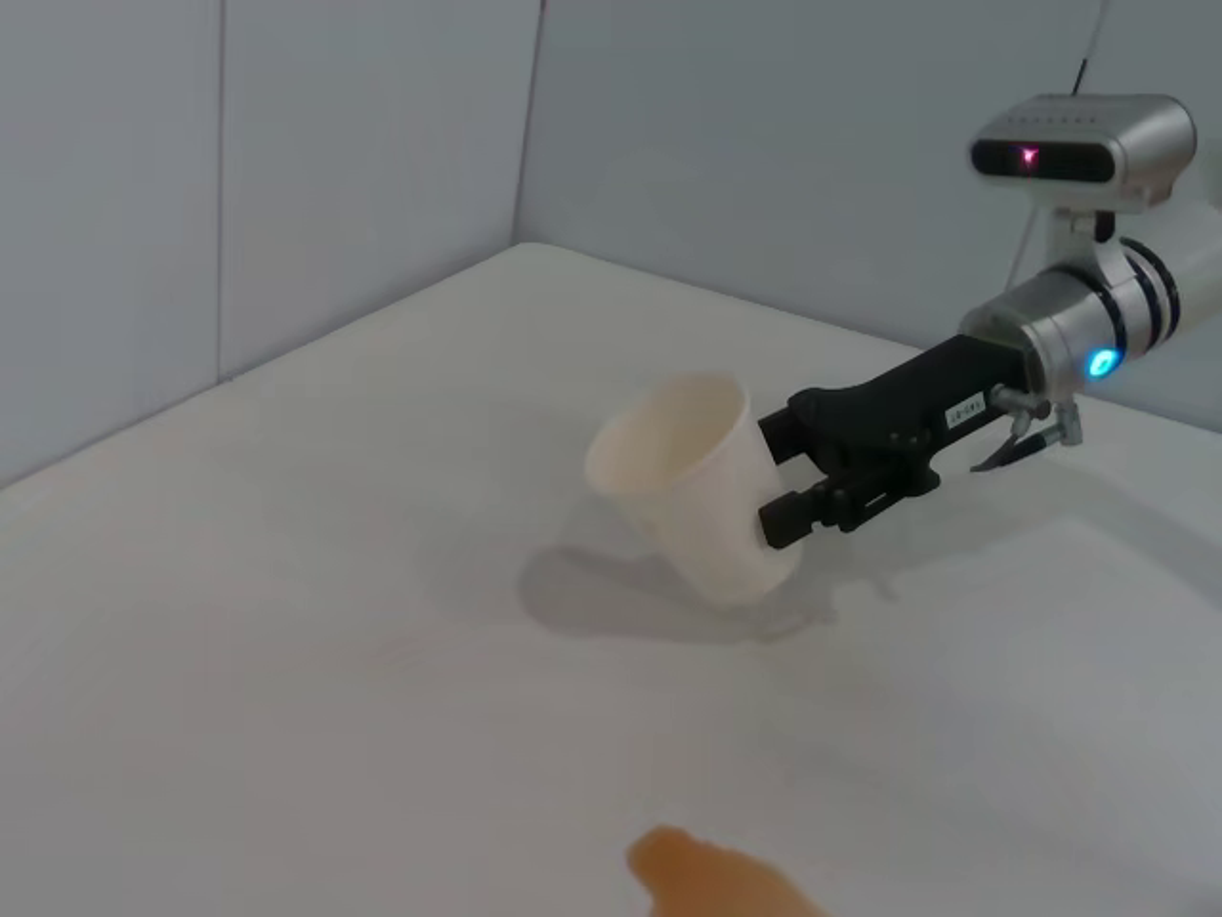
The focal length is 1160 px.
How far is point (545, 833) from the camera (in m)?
0.397
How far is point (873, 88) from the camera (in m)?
0.821
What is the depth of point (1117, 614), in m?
0.601
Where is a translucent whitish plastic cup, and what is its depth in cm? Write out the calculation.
Location: (701, 507)
Edges: (634, 404), (795, 565)
Size in pixels = sqrt((795 - 634)^2 + (565 - 404)^2) = 228 px
Actual size ≈ 9.8 cm
Distance from the camera = focal length * actual size / size in pixels = 1160 * 9.8 / 228 = 49.9 cm
